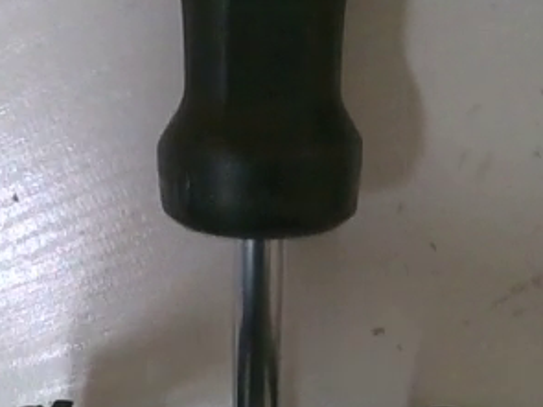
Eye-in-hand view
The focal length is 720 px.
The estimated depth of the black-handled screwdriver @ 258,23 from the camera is 2.9 in.
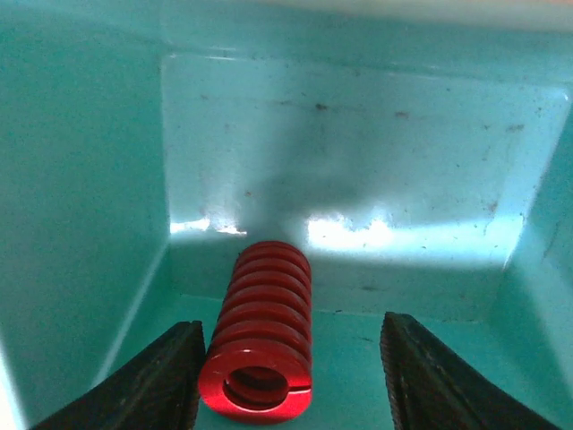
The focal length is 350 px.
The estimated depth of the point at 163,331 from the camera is 4.8 in.
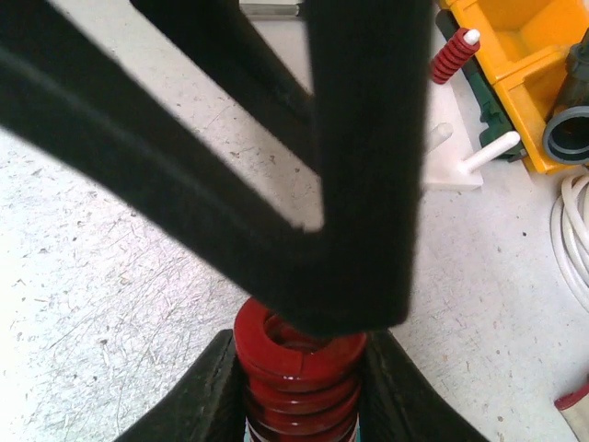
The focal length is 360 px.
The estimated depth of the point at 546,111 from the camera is 16.9 in.
